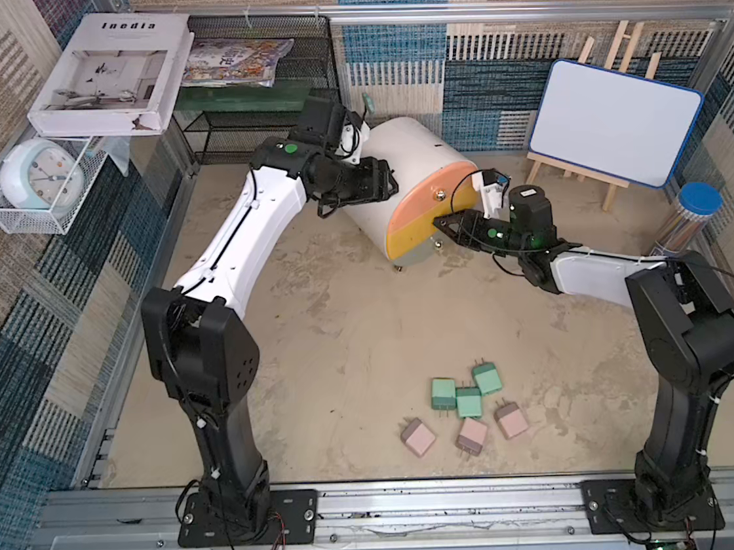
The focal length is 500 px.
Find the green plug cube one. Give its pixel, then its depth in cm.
(485, 376), 87.2 cm
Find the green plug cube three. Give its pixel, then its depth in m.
(469, 399), 0.846 m
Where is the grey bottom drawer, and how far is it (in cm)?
(422, 251), 93.4 cm
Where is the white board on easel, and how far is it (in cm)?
(625, 127), 99.4 cm
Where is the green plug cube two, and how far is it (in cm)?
(443, 396), 84.4 cm
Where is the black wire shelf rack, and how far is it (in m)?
(217, 124), 1.169 m
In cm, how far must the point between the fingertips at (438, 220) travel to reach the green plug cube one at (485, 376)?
28.9
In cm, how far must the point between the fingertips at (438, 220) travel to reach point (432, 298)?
16.6
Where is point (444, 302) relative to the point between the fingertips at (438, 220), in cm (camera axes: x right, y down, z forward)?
1.5, 16.3, 5.2
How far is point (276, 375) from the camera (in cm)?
89.9
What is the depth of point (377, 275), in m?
1.022
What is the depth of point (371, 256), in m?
1.048
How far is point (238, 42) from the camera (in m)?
0.951
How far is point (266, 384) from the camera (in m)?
0.888
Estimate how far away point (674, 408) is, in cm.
58.7
